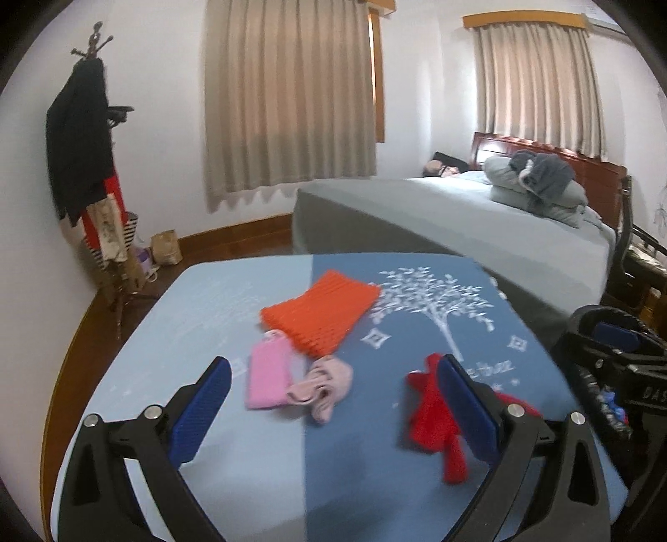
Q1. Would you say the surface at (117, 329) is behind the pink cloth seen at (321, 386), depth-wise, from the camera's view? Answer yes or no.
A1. Yes

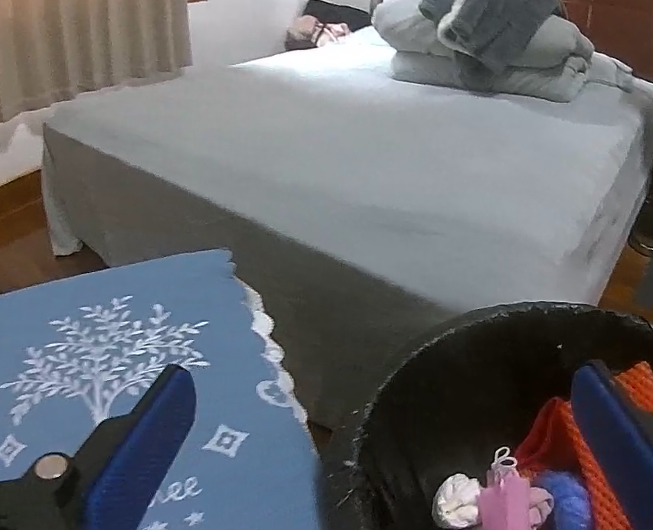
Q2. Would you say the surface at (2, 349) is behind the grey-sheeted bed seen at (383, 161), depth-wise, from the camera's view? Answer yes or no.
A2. No

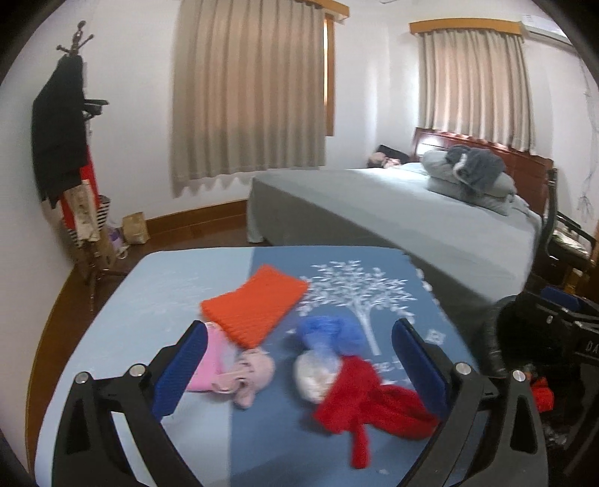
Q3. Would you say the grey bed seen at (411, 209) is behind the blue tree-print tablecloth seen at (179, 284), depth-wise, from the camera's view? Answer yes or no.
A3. Yes

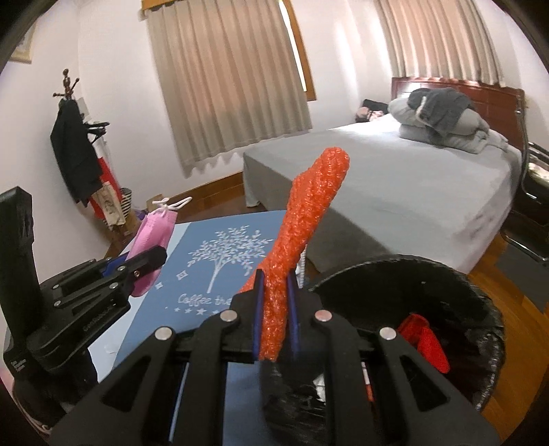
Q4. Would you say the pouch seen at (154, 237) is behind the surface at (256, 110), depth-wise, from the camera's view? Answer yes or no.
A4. No

